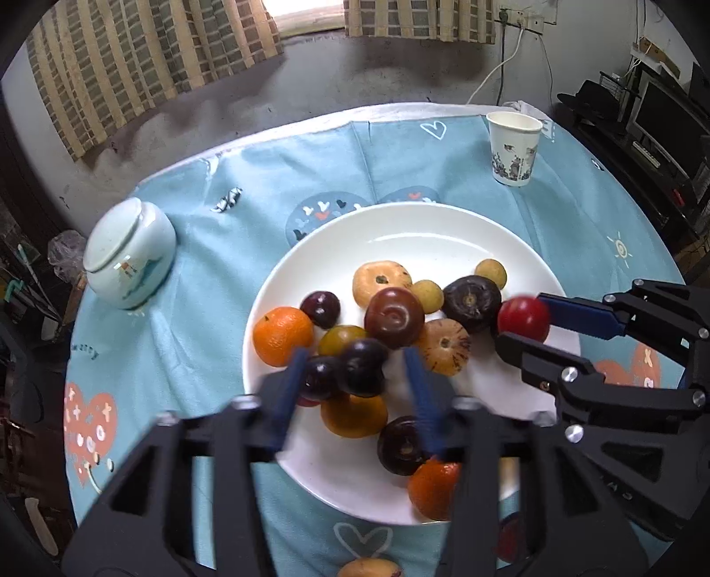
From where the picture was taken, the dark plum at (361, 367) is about 0.117m away.
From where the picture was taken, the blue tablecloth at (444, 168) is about 0.307m away.
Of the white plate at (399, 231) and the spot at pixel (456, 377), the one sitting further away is the white plate at (399, 231).
